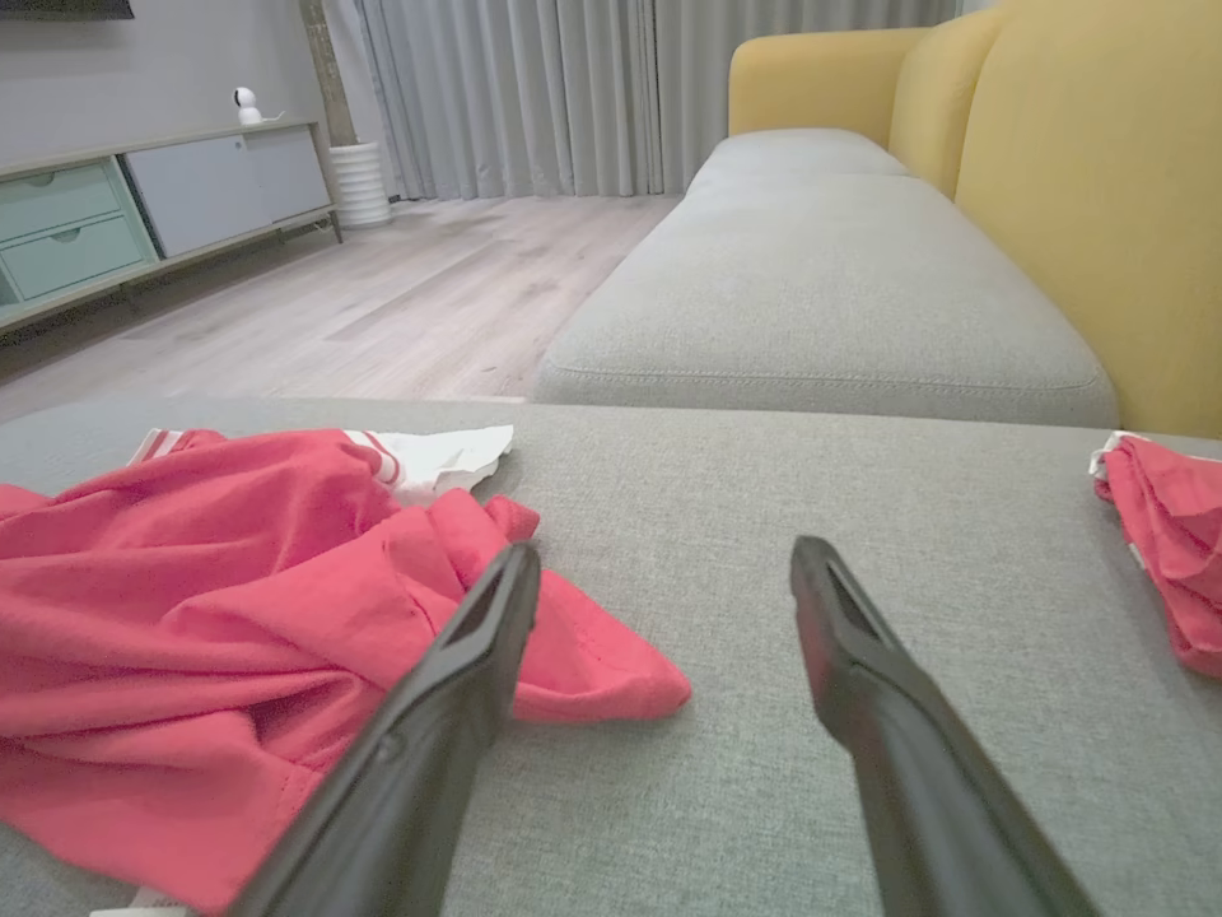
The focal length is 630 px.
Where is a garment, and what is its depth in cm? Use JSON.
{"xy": [131, 645], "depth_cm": 19.9}
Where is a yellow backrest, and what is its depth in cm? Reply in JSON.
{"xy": [1212, 180], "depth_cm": 47.9}
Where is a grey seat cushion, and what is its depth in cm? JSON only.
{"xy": [1218, 806], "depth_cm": 17.9}
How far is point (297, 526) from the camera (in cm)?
24.5
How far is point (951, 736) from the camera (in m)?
0.068
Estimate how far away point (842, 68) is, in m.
2.263
